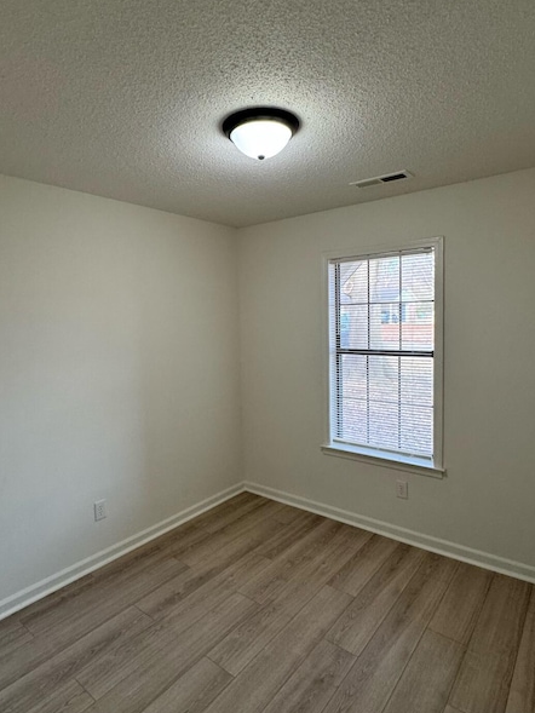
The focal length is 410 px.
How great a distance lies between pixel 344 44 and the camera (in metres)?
1.30

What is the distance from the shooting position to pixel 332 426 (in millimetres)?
3420

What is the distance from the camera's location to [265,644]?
2109 millimetres

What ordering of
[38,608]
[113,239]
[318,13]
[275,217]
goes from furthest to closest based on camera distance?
[275,217] → [113,239] → [38,608] → [318,13]

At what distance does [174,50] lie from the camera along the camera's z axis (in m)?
1.28

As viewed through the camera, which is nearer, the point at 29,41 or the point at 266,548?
the point at 29,41

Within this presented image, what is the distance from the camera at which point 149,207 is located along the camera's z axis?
118 inches

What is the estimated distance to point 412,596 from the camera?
98.0 inches

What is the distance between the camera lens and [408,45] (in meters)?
1.33

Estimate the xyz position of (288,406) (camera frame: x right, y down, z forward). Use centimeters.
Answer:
(17, 43, 362)

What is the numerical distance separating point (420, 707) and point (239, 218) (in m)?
3.22

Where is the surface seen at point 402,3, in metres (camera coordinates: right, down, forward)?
(0.37, -0.99, 1.14)

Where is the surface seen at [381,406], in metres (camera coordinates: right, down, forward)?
(0.86, 0.37, 3.20)

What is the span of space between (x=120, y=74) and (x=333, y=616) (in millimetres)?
2733

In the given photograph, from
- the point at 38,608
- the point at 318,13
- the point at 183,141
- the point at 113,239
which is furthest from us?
the point at 113,239

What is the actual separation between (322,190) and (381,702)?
2.78 metres

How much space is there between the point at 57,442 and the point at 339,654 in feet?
6.45

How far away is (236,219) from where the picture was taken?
3.46 meters

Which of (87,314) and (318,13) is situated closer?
(318,13)

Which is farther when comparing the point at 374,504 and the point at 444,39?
the point at 374,504

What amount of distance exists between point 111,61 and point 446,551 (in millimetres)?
3310

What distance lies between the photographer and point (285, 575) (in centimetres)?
266

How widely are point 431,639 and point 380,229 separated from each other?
2.53 m
